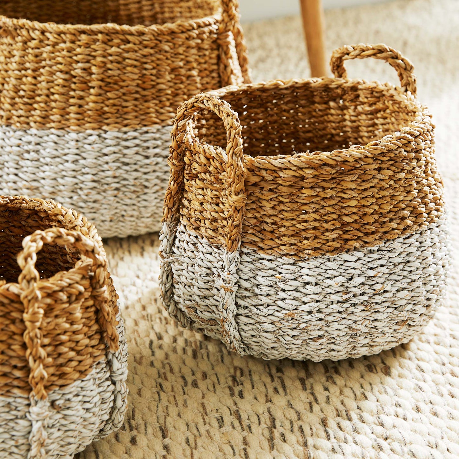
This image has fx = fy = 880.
Answer this for the image: the spot at pixel 246,97 closer to the camera than the braided rope handle at 231,216?
no
Answer this for the image: the spot at pixel 125,266 closer to the camera than the spot at pixel 57,329?
no
Quick sanity check: the spot at pixel 253,329 more than 80 inches out from the camera?
no
For the log: distance between the spot at pixel 125,266 and the braided rope handle at 231,216? Use inches. Leave out the unit.
15.8
